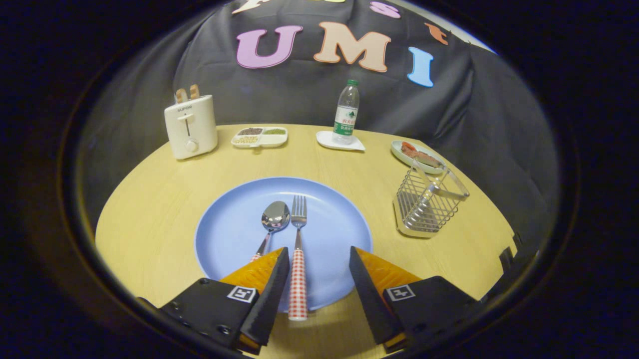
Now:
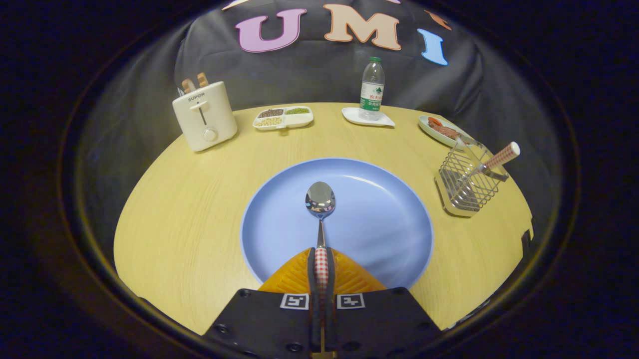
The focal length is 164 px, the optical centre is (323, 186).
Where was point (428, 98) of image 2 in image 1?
[408, 122]
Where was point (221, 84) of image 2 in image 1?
[210, 98]
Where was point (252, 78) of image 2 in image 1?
[241, 93]
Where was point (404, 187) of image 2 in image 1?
[352, 208]
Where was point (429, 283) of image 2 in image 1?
hidden
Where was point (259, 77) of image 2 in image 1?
[248, 93]
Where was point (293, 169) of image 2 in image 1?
[253, 185]
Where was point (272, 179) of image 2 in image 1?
[233, 192]
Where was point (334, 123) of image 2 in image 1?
[305, 146]
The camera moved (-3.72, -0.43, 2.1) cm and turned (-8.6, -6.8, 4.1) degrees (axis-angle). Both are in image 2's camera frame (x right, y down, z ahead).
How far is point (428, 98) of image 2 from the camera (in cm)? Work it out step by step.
Match in image 1: (408, 122)
Lens distortion: too large to triangulate
Depth by eye ≈ 58.1 cm
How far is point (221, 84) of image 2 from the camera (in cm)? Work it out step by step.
Match in image 1: (210, 98)
Lens distortion: too large to triangulate
Depth by eye ≈ 22.9 cm
